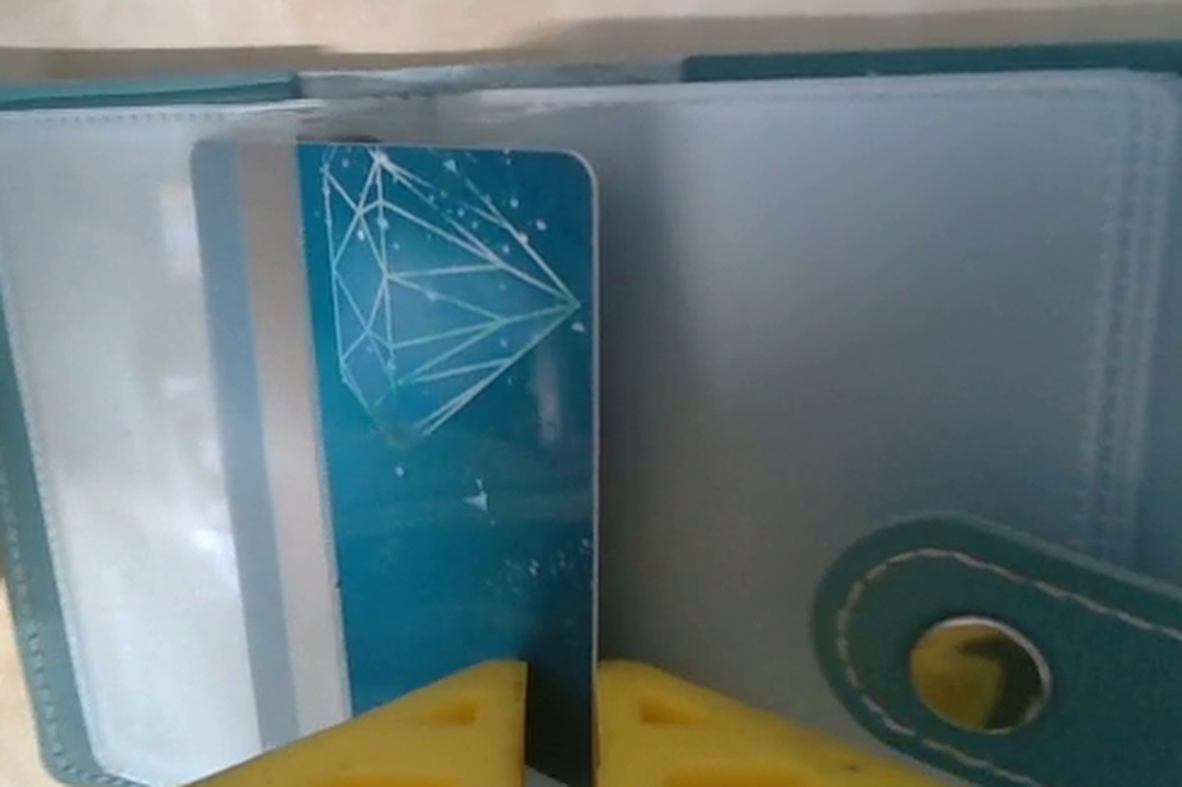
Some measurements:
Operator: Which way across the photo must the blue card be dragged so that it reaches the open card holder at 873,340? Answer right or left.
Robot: right
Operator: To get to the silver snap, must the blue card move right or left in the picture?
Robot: right
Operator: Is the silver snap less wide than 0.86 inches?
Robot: yes
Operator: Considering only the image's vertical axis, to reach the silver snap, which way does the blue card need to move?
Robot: down
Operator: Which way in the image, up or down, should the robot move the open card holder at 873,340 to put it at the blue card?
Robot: down
